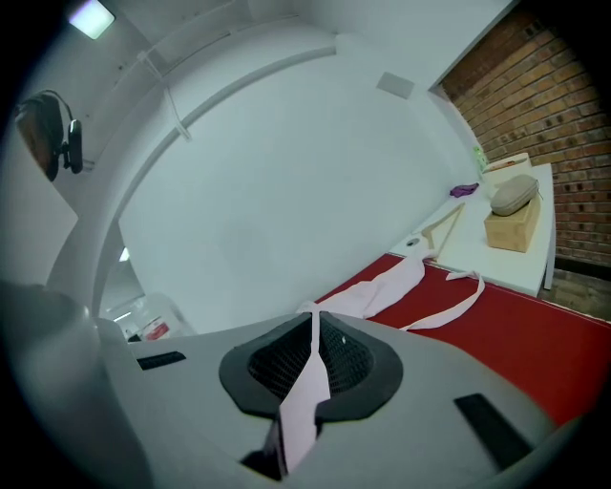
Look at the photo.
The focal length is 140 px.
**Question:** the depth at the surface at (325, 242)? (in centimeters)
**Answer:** 68.1

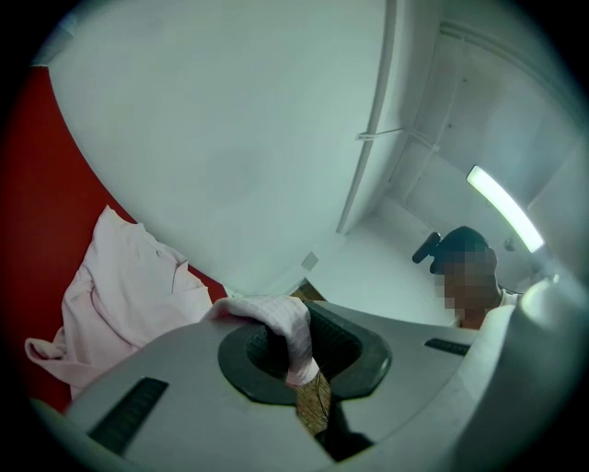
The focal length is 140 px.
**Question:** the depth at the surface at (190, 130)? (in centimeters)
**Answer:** 28.1

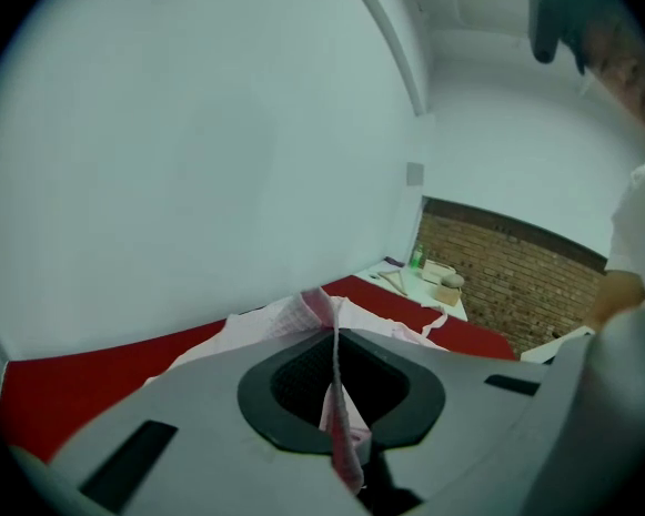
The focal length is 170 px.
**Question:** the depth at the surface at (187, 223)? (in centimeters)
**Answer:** 26.7

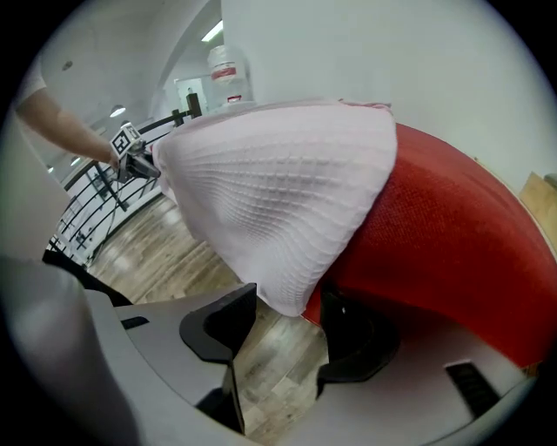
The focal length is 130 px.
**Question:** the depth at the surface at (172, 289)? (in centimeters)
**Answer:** 67.1

